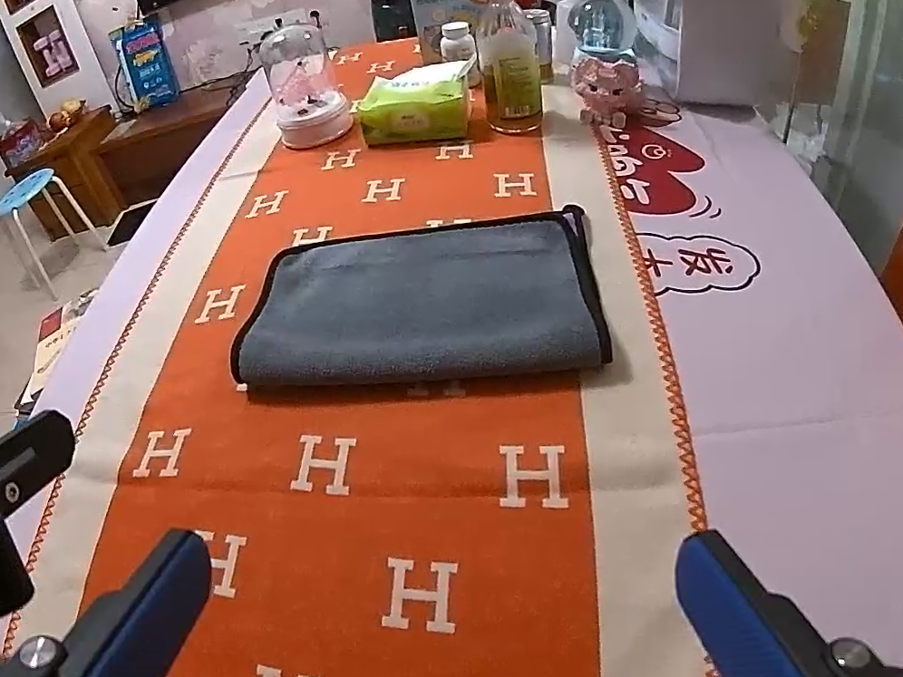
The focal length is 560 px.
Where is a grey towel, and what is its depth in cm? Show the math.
Pixel: (493, 298)
Edges: (236, 336), (595, 285)
Size in pixels = √((595 - 236)² + (336 - 285)²) = 363 px
Real size ≈ 30.6 cm
Distance = focal length · real size / size in pixels = 560 · 30.6 / 363 = 47.2 cm
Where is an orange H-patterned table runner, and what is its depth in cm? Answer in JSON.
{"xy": [422, 556], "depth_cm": 34.4}
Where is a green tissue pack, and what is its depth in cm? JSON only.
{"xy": [418, 105], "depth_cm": 63.9}
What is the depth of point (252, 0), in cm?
195.5
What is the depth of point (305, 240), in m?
0.58
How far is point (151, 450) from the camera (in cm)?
42.8
